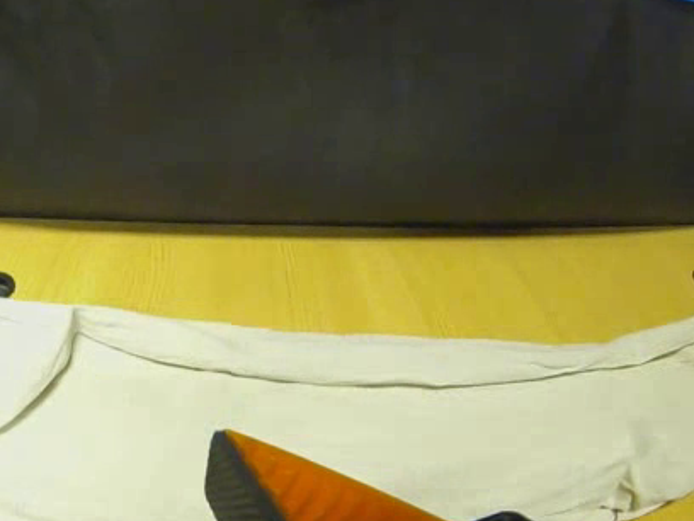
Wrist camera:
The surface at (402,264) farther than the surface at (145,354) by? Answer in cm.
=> ~18.6 centimeters
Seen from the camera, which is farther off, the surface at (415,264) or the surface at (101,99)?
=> the surface at (415,264)
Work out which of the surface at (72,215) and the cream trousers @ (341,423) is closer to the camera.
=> the cream trousers @ (341,423)
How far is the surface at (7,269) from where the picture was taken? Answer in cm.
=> ~46.4 centimeters
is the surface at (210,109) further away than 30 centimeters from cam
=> yes
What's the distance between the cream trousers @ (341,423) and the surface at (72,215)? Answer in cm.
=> ~37.7 centimeters
